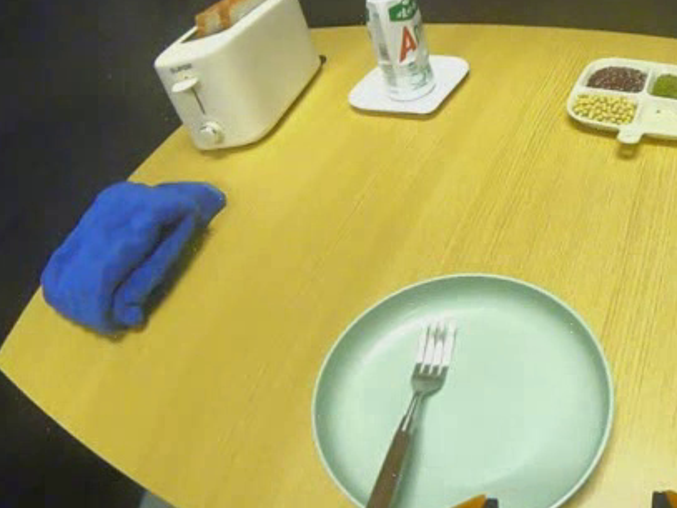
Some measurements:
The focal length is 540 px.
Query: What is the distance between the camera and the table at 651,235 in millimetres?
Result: 384 millimeters.
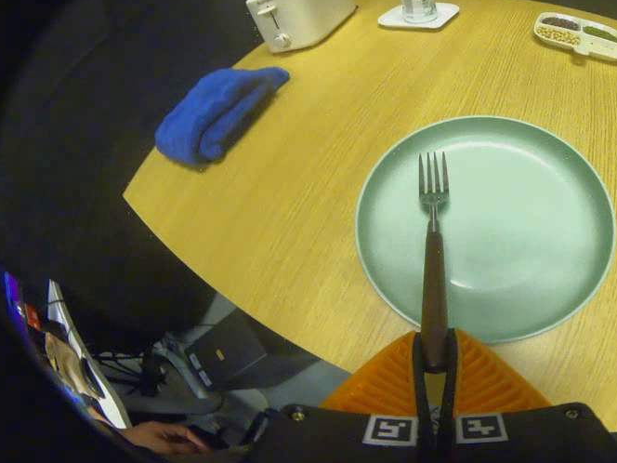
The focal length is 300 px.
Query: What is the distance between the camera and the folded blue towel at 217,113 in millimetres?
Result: 363 millimeters.
